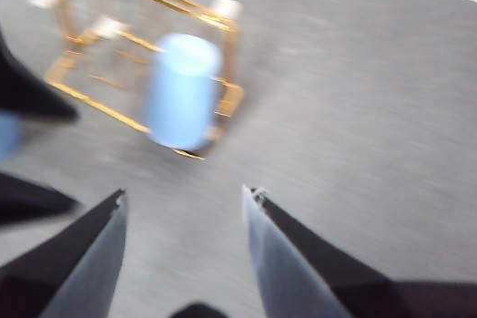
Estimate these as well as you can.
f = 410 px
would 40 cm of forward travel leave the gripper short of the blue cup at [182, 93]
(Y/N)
N
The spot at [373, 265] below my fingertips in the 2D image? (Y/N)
Y
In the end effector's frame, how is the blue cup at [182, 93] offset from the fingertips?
left 0.9 cm; down 4.7 cm; forward 26.2 cm
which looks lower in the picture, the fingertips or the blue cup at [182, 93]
the fingertips
